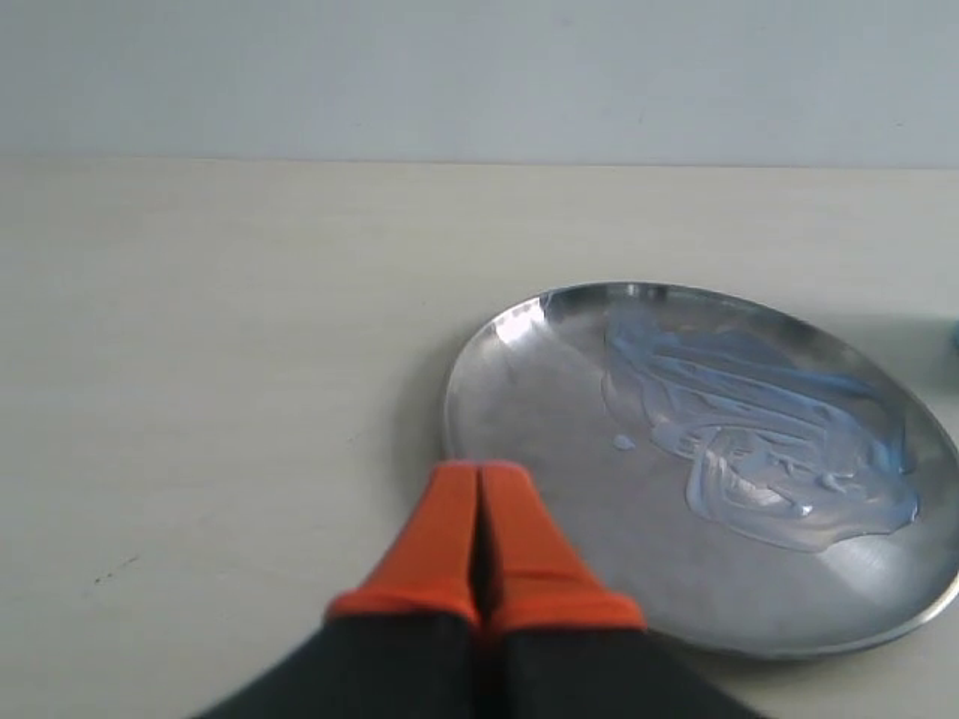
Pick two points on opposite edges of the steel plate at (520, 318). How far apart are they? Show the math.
Real size ≈ 25.9 cm
Edge pixels: (529, 300), (922, 624)
Size in pixels = √((922 - 529)² + (624 - 300)²) = 509 px
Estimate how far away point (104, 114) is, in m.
0.625
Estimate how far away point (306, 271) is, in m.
0.506
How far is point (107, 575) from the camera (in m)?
0.305
